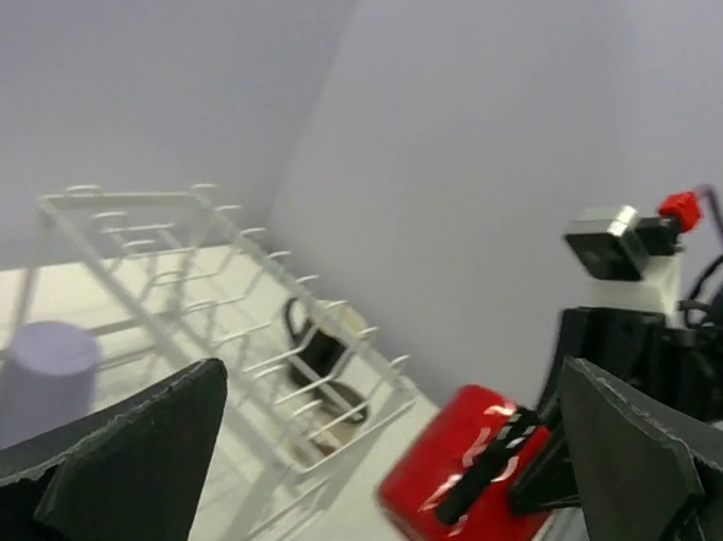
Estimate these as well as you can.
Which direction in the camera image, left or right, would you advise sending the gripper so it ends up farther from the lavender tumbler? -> right
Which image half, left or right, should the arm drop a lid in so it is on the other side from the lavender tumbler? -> right
